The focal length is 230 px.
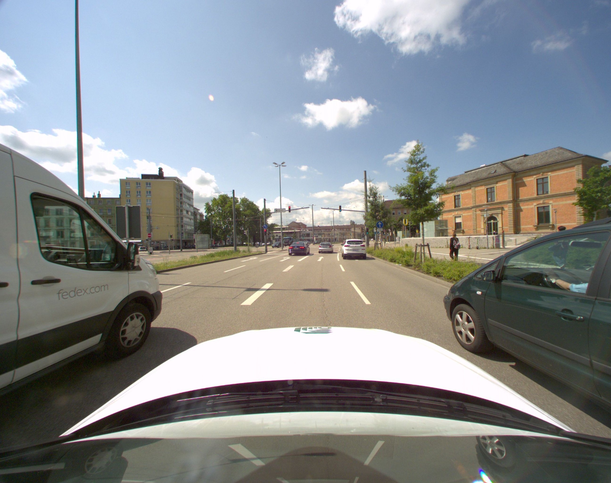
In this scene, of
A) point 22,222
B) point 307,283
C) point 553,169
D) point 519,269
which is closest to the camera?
point 22,222

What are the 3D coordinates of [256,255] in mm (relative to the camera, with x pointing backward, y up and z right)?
(-24770, -1641, -5788)

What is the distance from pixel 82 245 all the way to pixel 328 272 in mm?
9544

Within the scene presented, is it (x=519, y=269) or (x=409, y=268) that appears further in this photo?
(x=409, y=268)

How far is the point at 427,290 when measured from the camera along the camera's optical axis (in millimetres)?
6882

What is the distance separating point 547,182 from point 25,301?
48183mm

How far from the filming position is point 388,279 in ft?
29.0

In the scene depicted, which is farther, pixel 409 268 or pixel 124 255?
pixel 409 268

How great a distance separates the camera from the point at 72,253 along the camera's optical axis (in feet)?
8.26

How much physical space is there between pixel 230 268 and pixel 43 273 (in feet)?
36.0

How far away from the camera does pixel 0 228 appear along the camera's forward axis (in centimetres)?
180

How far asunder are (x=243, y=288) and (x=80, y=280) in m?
5.07

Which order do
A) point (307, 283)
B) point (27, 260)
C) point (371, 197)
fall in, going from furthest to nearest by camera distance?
point (371, 197)
point (307, 283)
point (27, 260)

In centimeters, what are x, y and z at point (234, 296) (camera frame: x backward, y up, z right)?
(-647, -158, -213)

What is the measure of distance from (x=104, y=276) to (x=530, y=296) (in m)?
4.63

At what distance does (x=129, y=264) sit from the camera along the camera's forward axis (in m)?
2.86

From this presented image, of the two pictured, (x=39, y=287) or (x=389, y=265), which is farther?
(x=389, y=265)

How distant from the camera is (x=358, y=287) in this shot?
7.67 metres

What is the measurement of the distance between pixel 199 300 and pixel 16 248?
442cm

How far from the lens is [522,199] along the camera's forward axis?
34.8 m

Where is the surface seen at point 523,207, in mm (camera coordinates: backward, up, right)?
(-34964, 4921, 32630)

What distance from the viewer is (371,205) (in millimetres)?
22778

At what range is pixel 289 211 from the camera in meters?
30.9
